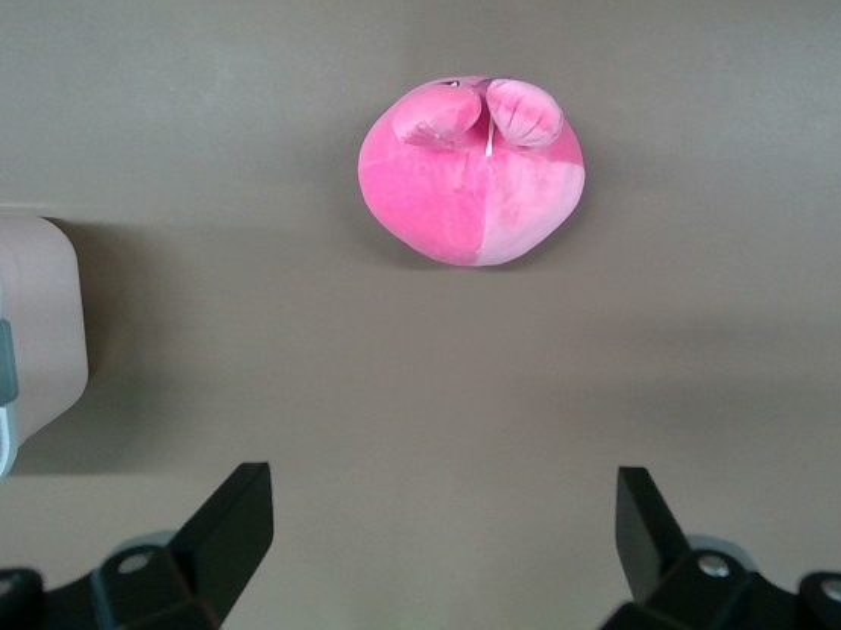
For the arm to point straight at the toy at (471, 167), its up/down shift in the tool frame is 0.10 meters up.
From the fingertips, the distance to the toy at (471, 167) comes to 0.29 meters.
